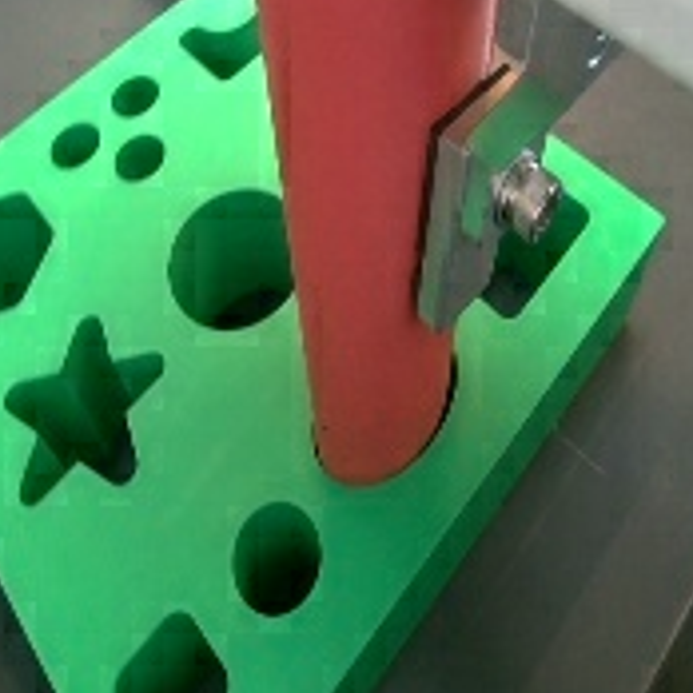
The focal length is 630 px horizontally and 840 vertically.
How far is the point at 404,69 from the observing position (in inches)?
3.97

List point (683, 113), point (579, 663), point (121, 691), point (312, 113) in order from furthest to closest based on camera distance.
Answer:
point (683, 113) → point (579, 663) → point (121, 691) → point (312, 113)

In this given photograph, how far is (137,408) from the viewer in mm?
211

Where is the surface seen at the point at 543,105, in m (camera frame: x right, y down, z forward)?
(0.034, -0.031, 0.107)

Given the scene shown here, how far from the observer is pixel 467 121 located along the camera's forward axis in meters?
0.109

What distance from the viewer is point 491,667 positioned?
215 mm

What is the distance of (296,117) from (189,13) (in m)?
0.226

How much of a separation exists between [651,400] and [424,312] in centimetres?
16.3

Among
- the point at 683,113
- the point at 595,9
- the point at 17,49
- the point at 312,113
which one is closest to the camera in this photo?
the point at 595,9

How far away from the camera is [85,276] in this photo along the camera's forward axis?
0.237 metres

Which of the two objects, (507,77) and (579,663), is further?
(579,663)

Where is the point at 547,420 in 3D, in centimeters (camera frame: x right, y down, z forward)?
(7.4, 2.0, 23.0)

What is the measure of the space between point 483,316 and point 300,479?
0.251ft

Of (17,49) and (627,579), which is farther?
(17,49)

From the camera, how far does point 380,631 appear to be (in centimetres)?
18.0

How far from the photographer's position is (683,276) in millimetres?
279

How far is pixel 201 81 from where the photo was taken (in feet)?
0.925

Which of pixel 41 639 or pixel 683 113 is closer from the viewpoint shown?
pixel 41 639

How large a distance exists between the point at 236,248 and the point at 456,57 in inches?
7.03

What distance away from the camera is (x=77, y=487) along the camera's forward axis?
0.199 meters

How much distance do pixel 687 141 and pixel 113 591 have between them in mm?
305

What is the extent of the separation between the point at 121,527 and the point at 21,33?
0.311m

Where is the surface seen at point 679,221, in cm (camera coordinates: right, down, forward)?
(15.7, -4.4, 29.4)
